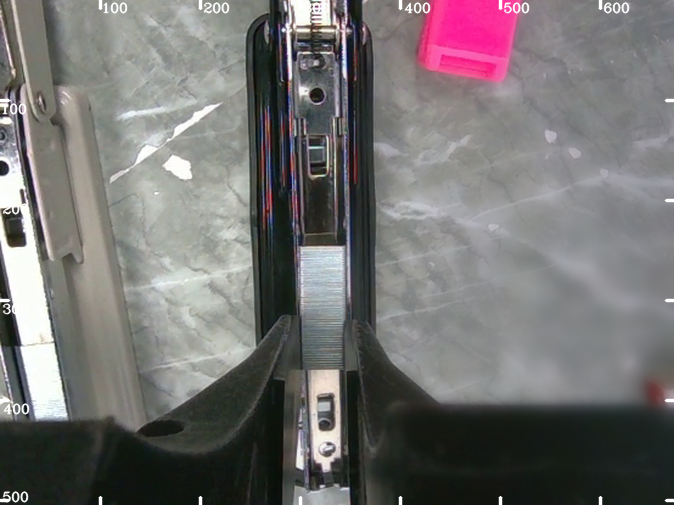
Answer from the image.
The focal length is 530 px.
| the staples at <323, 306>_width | 1.3 centimetres |
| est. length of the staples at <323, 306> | 3.5 centimetres |
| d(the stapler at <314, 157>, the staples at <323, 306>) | 4.0 centimetres |
